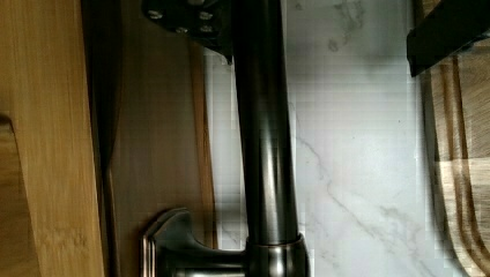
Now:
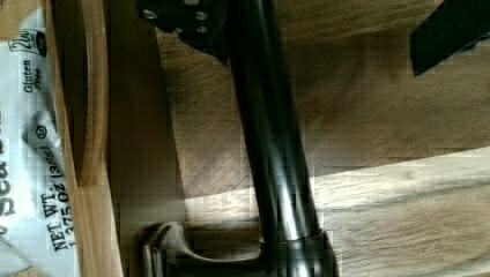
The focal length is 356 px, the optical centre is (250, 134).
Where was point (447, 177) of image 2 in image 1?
out of view
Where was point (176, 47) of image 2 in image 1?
out of view
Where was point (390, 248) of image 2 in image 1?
out of view
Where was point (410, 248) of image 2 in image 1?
out of view
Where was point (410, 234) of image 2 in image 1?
out of view
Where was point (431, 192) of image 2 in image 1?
out of view
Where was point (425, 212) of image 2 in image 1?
out of view
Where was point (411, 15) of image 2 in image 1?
out of view
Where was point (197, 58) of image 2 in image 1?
out of view
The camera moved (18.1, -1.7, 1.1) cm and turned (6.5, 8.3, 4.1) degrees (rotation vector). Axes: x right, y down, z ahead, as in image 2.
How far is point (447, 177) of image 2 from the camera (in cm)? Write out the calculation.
In image 1: out of view, so can't triangulate
Estimated depth ~ 19.1 cm
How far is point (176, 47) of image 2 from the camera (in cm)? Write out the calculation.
In image 1: out of view, so can't triangulate
Estimated depth ~ 20.0 cm
